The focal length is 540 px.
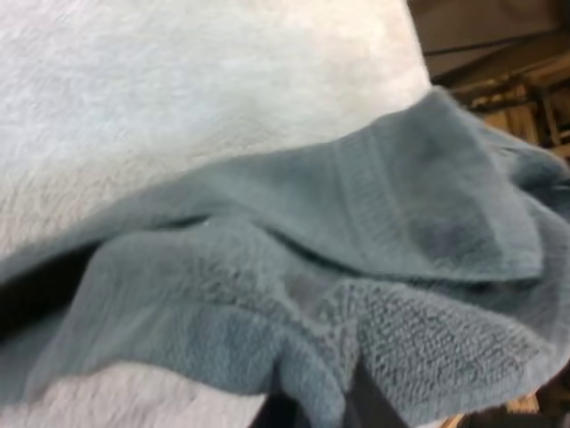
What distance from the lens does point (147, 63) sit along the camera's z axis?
0.968 feet

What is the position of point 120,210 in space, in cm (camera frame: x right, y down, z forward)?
(-8.4, -0.6, 26.0)

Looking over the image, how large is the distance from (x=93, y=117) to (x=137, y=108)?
27mm

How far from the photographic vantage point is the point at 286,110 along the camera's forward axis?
0.373 metres

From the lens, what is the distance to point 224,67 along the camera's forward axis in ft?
1.105

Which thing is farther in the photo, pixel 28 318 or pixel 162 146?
pixel 162 146

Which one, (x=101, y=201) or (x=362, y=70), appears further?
(x=362, y=70)

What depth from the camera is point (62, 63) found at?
0.259 meters

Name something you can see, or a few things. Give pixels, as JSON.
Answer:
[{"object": "towel", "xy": [294, 267]}]

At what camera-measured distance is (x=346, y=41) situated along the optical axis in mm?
443

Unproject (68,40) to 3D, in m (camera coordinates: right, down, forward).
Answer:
(-0.110, -0.088, 0.264)

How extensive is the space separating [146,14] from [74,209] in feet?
0.399

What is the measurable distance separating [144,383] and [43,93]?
143 mm

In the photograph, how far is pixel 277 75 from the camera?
1.219ft

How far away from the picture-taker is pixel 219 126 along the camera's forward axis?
325 mm

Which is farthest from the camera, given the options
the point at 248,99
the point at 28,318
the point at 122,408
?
the point at 248,99

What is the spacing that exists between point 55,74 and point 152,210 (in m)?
0.104

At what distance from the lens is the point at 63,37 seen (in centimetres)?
26.2
